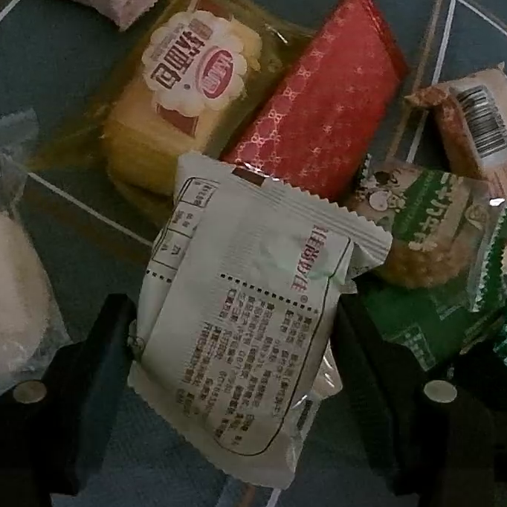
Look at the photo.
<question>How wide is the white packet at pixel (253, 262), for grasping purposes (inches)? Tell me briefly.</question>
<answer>The white packet at pixel (253, 262) has a width of 1.9in.</answer>
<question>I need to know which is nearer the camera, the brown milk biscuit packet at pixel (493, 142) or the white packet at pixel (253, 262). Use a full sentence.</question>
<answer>Of the white packet at pixel (253, 262) and the brown milk biscuit packet at pixel (493, 142), the one nearer the lens is the white packet.</answer>
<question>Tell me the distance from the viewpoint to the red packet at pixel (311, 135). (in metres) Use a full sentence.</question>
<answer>Measured from the camera, the red packet at pixel (311, 135) is 0.171m away.</answer>
